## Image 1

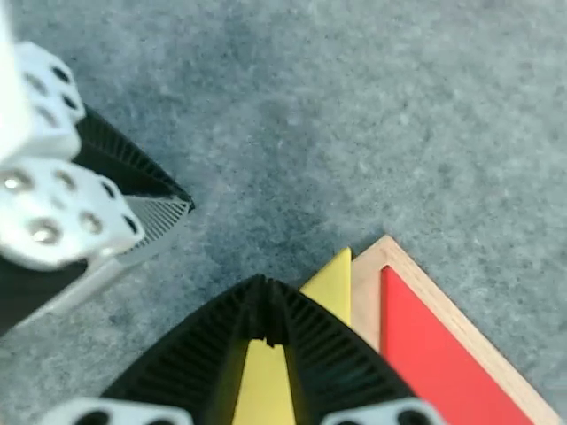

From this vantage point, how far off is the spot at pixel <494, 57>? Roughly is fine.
23cm
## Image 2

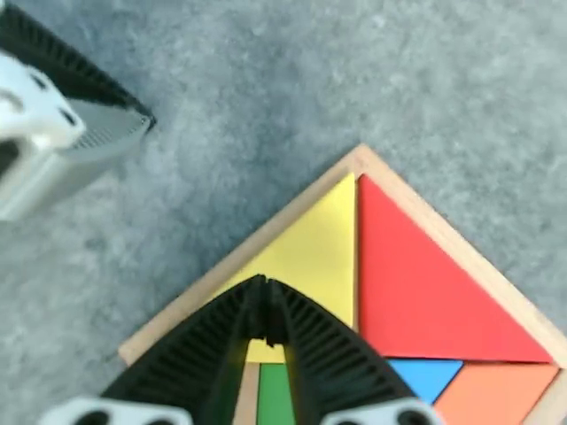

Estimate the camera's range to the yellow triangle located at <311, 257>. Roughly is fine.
14cm
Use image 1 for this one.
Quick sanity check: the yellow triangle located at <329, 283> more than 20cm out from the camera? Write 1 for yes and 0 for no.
0
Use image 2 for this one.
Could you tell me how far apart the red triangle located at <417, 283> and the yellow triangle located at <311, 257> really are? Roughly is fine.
4cm
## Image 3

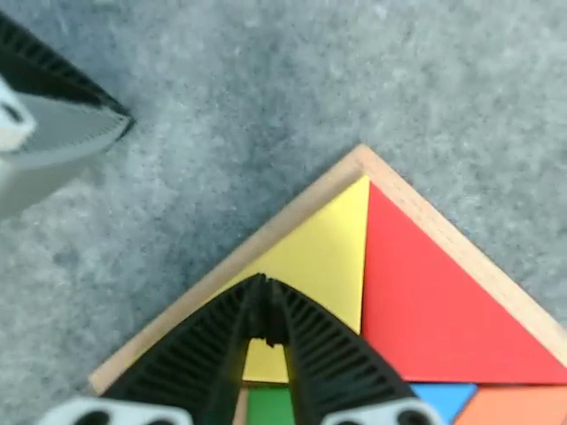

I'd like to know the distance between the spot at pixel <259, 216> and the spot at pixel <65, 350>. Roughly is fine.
8cm
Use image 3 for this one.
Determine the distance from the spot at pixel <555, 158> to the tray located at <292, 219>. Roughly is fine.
11cm
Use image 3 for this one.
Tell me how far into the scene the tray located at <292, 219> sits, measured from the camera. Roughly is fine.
14cm
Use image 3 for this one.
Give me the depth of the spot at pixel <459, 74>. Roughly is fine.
17cm
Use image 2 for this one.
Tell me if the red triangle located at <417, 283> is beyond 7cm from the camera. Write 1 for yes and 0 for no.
1
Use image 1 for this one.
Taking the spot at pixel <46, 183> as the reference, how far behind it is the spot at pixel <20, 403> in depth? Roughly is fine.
7cm
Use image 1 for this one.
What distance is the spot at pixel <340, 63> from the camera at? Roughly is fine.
22cm
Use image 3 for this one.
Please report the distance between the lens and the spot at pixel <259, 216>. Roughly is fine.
15cm
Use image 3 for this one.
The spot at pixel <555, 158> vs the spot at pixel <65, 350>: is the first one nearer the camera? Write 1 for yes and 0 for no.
0
